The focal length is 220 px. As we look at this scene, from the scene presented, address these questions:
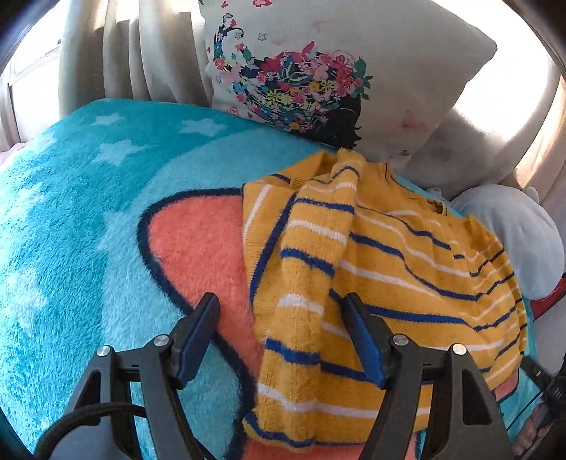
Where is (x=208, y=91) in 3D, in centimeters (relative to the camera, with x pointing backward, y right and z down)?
(-28.5, -11.9, -24.2)

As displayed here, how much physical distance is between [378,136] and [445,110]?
0.112 meters

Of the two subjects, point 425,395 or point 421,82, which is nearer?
point 425,395

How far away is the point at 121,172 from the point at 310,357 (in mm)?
205

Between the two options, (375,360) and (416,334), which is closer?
(375,360)

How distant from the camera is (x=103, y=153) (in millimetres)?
160

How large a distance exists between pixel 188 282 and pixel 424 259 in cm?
16.9

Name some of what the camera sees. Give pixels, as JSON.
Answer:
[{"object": "fluffy turquoise-and-coral blanket", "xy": [88, 230]}]

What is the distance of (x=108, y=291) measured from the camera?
3.85 inches

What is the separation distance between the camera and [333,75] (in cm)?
17.6

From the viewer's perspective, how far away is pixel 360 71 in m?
0.164

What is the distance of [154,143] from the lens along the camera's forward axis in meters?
0.190

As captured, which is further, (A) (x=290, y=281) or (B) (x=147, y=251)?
(B) (x=147, y=251)

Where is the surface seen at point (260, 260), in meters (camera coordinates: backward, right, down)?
(-0.119, -0.011, 0.012)

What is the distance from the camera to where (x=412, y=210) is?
17.0cm

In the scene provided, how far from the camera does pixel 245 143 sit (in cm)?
23.0

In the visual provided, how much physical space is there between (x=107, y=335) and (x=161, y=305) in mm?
40

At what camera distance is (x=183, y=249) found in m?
0.131
